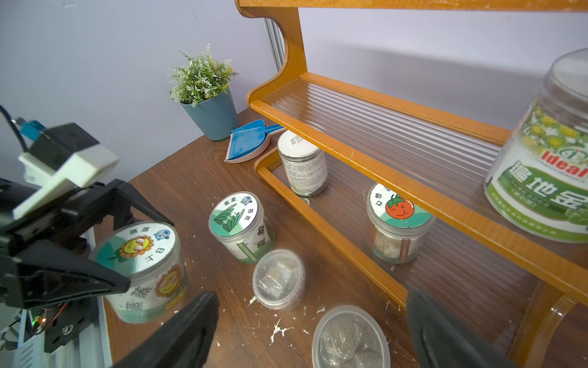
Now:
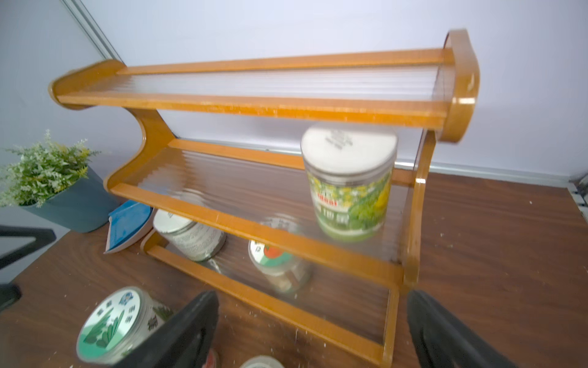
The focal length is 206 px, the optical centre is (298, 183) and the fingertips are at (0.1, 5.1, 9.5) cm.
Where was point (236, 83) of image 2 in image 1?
out of view
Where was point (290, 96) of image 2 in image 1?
out of view
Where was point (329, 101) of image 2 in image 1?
out of view
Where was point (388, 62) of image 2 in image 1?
out of view
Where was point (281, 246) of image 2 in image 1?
[433, 206]
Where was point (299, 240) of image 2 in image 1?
[458, 208]
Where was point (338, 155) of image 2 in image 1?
out of view
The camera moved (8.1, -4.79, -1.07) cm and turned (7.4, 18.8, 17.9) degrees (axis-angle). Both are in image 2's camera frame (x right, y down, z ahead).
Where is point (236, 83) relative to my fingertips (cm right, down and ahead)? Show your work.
Match in image 1: out of view, so can't triangulate
Depth ≈ 20.7 cm
Right of the camera ≈ -6.2 cm
Down from the camera ≈ -9.4 cm
From the fingertips = (right, down, depth) - fingertips = (-6.2, -9.4, 20.7) - (0.1, 5.1, 9.5) = (-6.3, -14.5, 11.2) cm
If I closed now, would that point be between the fingertips? no
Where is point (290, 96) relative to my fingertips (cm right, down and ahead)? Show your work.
Match in image 1: out of view, so can't triangulate
Depth ≈ 16.3 cm
Right of the camera ≈ -0.6 cm
Down from the camera ≈ -6.4 cm
From the fingertips = (right, down, depth) - fingertips = (-0.6, -6.4, 16.3) - (0.1, 5.1, 9.5) = (-0.7, -11.5, 6.8) cm
If I closed now, would that point be between the fingertips? no
